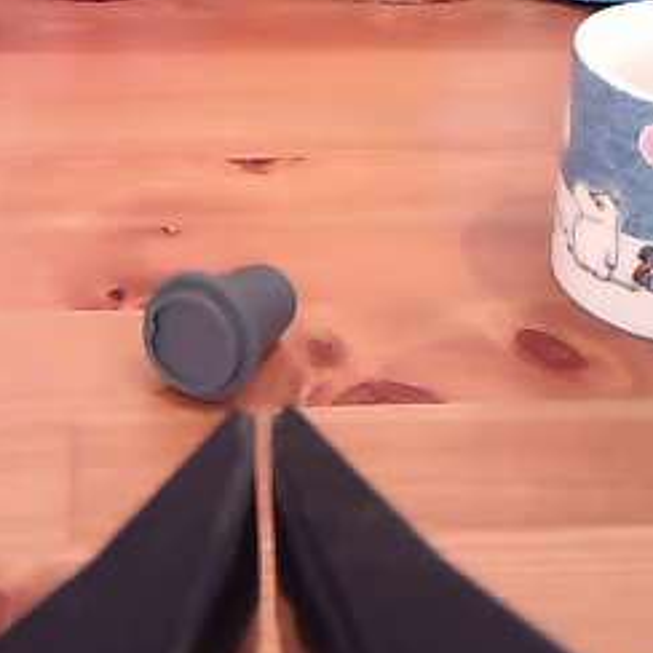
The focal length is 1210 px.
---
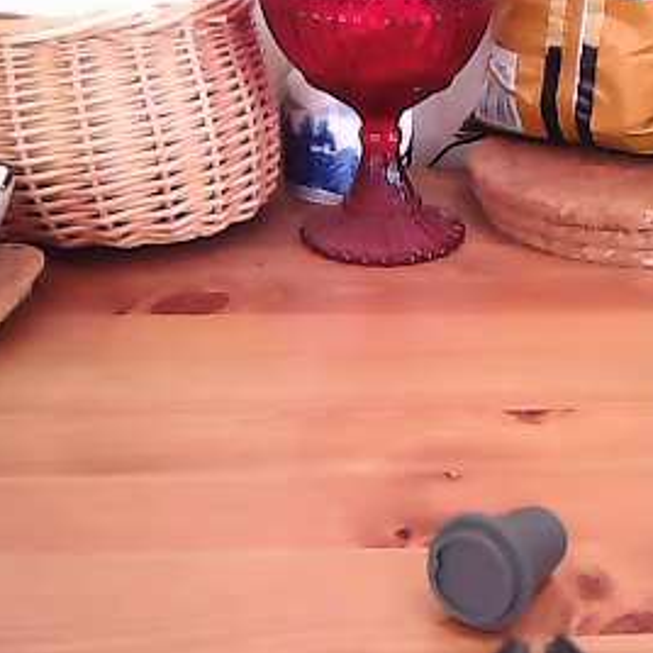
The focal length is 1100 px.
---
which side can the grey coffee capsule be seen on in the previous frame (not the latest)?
left
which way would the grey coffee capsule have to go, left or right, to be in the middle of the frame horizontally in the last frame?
left
